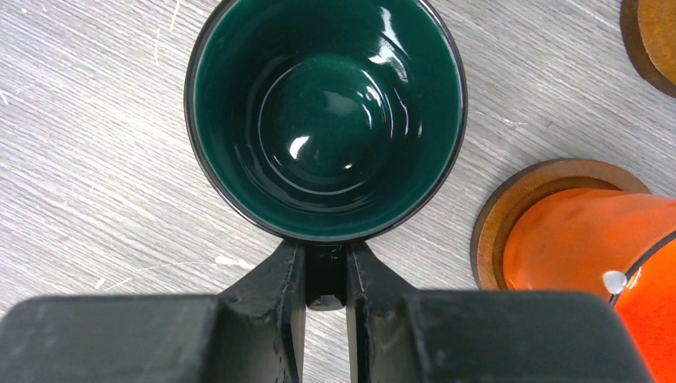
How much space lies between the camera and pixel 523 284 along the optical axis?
0.174m

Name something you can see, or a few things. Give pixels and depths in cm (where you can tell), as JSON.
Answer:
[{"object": "coaster", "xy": [510, 215], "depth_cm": 19.4}, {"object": "dark teal cup", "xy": [327, 120]}, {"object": "orange cup", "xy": [586, 239], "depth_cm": 14.0}]

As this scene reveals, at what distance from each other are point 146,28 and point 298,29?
0.120 m

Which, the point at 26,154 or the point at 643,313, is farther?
the point at 26,154

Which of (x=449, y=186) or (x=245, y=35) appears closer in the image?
(x=245, y=35)

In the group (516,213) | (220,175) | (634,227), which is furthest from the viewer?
(516,213)

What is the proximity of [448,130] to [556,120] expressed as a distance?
0.129 m

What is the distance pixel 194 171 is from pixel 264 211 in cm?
11.7

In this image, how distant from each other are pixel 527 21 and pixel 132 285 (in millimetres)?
284

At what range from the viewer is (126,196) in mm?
210

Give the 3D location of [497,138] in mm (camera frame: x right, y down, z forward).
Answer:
(96, -34, 201)

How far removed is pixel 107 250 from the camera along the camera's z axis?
0.706 ft

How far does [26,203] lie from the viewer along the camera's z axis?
211mm

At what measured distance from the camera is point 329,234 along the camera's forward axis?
11.1 centimetres

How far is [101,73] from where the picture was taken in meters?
0.198

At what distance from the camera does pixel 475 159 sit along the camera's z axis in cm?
20.3

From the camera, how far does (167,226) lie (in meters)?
0.212

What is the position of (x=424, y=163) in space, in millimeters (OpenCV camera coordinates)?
(32, -11, 120)
